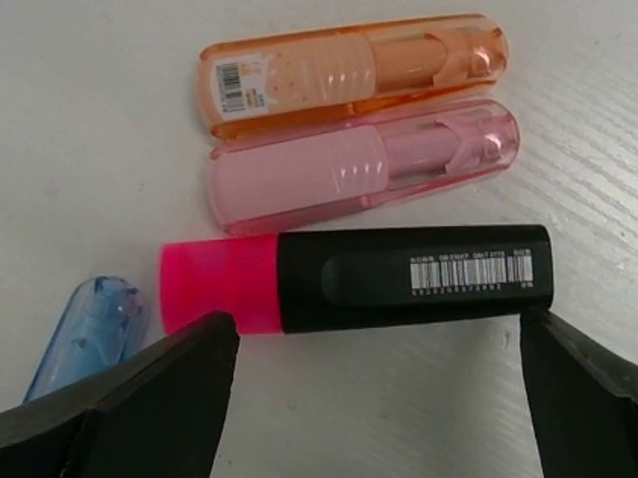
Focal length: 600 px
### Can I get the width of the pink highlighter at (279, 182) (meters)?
Just about 0.024 m.

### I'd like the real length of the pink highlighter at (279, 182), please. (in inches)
That's around 3.4 in.

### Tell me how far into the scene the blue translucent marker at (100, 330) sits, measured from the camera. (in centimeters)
About 16.5 cm.

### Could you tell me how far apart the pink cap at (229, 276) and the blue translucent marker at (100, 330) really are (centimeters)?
It's about 4.2 cm.

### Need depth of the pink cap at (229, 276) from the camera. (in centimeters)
Roughly 15.8 cm from the viewpoint.

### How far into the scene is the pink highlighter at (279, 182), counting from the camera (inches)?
6.3 in or so.

